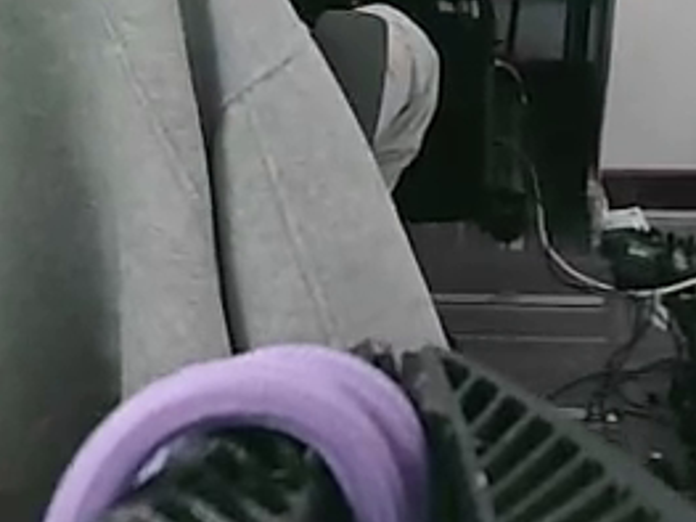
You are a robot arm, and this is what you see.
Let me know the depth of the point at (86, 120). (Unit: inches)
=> 24.2 in.
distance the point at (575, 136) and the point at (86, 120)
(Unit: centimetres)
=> 147.7 cm.
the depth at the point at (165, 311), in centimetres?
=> 64.1 cm.
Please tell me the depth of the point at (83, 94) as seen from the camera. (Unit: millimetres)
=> 609 mm.
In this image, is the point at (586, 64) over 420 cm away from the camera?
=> No.
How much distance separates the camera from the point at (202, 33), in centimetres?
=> 60.2 cm.
